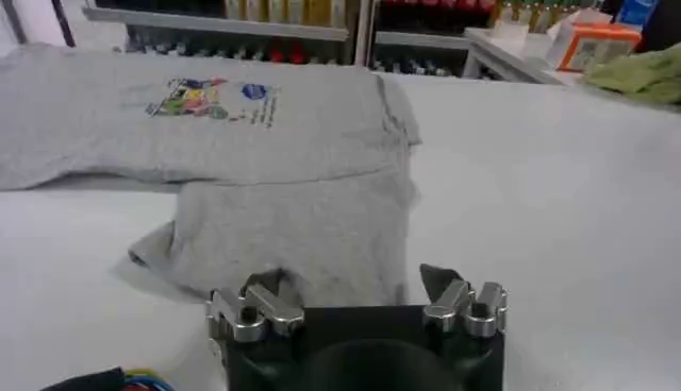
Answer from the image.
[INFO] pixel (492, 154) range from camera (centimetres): 40.7
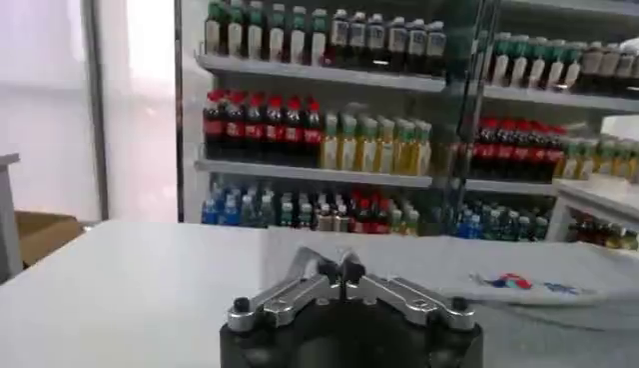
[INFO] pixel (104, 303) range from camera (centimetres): 29.8
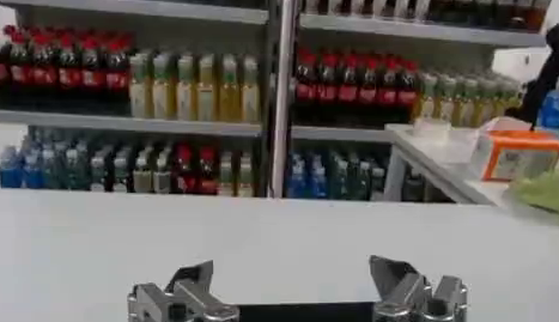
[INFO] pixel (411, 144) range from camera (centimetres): 103.8
